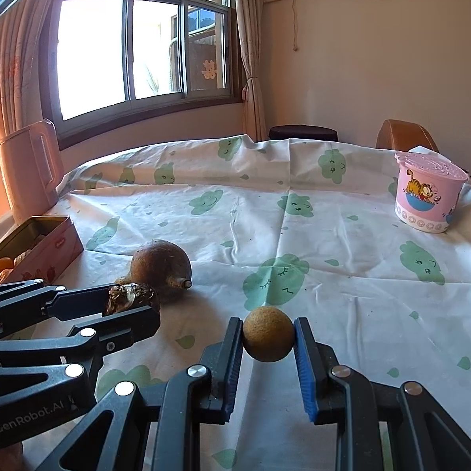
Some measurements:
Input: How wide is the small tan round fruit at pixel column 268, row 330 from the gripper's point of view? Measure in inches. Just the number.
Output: 0.9
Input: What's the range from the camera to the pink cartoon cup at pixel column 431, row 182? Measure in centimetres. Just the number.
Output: 22.0
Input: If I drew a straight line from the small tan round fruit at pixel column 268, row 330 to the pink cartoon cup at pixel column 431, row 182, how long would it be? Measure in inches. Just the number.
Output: 9.9
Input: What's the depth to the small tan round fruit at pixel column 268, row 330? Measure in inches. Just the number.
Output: 4.1
